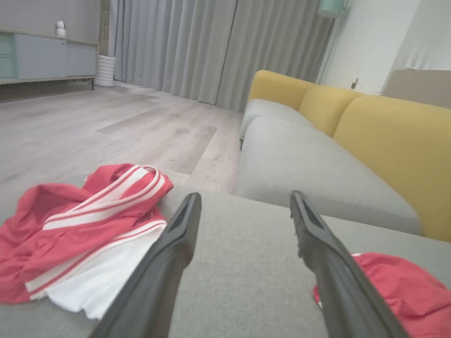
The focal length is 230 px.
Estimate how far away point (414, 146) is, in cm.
88.3
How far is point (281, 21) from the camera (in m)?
3.243
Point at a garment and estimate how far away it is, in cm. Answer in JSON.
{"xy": [63, 252], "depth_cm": 21.6}
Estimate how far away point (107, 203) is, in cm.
26.5
